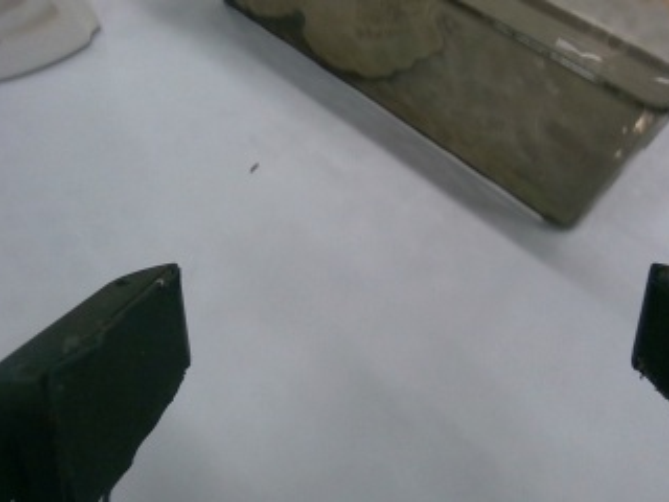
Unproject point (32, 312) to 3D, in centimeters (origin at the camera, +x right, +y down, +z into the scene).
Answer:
(-12.5, 2.6, 19.8)

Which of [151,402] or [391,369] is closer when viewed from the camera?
[151,402]

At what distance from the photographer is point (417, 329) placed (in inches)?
7.30

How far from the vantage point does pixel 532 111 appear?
0.168 metres

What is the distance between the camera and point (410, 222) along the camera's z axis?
0.209 meters

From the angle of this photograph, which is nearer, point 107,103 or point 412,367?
point 412,367

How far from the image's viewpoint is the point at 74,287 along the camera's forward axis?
20.2cm

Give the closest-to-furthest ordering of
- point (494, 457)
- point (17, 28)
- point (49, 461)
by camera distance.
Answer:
1. point (49, 461)
2. point (494, 457)
3. point (17, 28)

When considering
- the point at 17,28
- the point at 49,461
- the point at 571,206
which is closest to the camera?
the point at 49,461

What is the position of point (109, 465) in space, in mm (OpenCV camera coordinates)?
(-32, 31, 67)

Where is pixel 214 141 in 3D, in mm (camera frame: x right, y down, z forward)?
(-61, -56, 238)

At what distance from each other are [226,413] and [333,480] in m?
0.047

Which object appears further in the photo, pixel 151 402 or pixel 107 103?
pixel 107 103

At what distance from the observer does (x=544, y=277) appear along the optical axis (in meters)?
0.194

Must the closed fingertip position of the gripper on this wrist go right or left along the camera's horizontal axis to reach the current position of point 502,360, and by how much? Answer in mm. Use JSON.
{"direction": "right", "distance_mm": 50}

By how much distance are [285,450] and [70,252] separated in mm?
131

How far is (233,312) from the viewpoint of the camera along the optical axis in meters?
0.192

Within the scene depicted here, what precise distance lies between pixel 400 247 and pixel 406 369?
0.055 metres

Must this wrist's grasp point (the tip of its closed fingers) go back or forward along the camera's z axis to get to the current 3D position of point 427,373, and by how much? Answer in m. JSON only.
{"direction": "forward", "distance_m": 0.066}

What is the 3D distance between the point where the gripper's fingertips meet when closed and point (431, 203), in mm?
111

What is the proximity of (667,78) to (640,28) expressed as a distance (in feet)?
0.114

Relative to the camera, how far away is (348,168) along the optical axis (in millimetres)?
226

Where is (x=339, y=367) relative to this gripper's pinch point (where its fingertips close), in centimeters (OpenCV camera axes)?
(-1.5, 3.7, 6.8)

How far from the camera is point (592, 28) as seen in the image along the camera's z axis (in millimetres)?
270

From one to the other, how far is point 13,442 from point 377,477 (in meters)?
0.130

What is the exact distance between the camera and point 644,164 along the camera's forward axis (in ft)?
0.722

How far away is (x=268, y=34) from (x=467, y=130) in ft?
0.479
